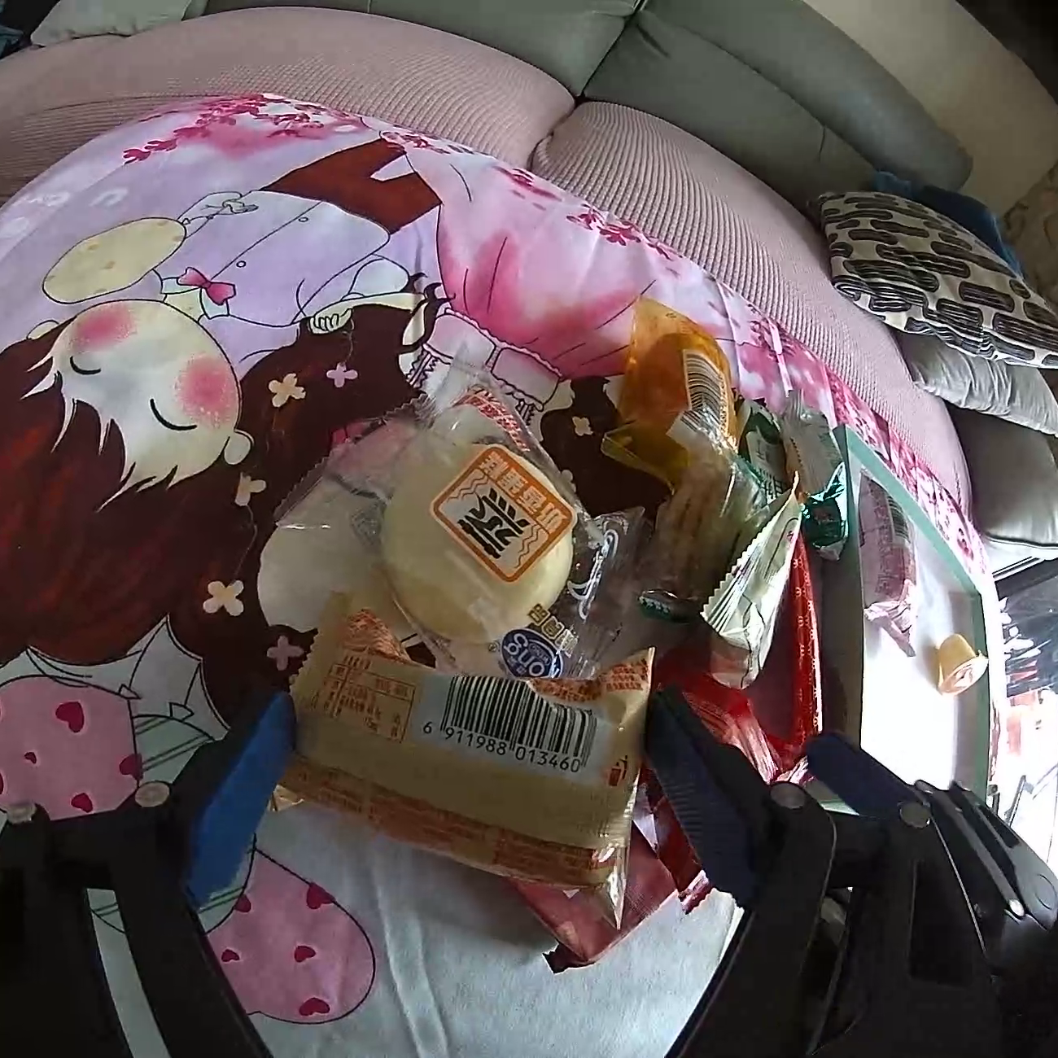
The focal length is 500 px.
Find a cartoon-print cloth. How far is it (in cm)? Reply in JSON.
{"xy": [58, 574], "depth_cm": 11.7}
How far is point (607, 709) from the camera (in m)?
0.10
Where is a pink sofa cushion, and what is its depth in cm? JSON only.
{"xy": [622, 159], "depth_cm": 36.9}
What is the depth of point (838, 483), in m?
0.18
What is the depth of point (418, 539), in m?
0.13
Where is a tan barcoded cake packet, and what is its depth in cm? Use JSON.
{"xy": [505, 776], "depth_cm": 9.4}
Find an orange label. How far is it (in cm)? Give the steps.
Position in the image: (496, 509)
Endpoints: (462, 473), (545, 552)
Apparent span = √((545 - 462)² + (552 - 473)²) = 115 px
Physical span ≈ 3.0 cm
Distance = focal length · physical span / apparent span = 500 · 3.0 / 115 = 13.0 cm
